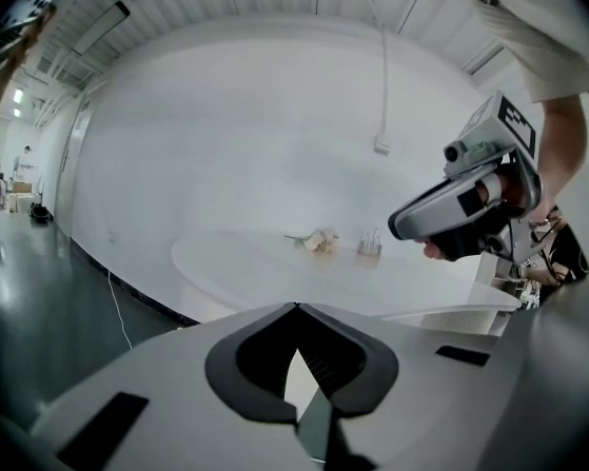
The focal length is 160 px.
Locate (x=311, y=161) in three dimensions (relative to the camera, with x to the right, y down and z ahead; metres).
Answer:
(0.083, -0.368, 0.740)

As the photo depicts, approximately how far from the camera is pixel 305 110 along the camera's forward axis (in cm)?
71.2

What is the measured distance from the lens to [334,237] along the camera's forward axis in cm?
58.2

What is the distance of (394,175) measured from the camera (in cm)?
72.4

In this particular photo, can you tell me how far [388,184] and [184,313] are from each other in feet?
4.694

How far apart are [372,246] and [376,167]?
413 mm

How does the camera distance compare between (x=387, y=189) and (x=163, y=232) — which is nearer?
(x=387, y=189)

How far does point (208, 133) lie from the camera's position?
752 mm

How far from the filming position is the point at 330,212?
0.759m

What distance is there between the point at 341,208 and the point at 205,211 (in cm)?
71.5

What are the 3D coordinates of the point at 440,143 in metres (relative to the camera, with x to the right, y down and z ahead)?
(0.929, -0.570, 0.687)

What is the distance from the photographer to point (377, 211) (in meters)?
0.747

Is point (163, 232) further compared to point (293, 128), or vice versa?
point (163, 232)

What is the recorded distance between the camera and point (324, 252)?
57.4 centimetres

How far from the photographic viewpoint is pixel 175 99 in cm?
73.8

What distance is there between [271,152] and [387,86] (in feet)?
2.837

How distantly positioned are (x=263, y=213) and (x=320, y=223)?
286 millimetres

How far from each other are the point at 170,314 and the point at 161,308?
0.260 ft

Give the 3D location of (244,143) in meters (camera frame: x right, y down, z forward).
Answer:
(-0.267, -0.483, 0.748)

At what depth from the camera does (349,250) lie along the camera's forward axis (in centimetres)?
76.2
